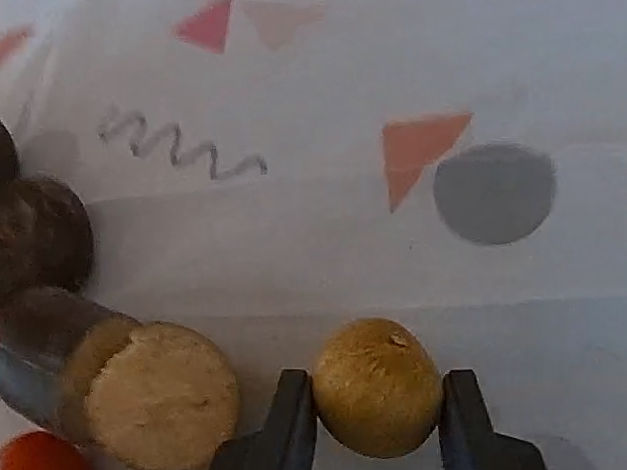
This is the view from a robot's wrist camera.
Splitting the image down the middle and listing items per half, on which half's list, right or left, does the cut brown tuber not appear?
Right

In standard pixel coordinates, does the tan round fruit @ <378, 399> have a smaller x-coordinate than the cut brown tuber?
No

